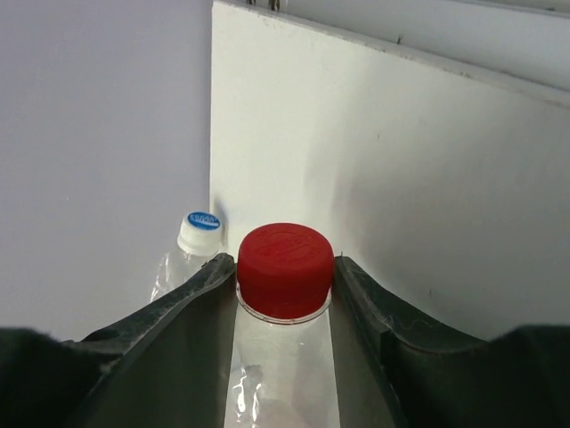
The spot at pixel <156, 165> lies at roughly 27.9 cm from the camera.
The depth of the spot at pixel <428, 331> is 7.5 cm.
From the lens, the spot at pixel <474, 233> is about 10.7 cm away.
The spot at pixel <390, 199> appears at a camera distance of 13.4 cm.
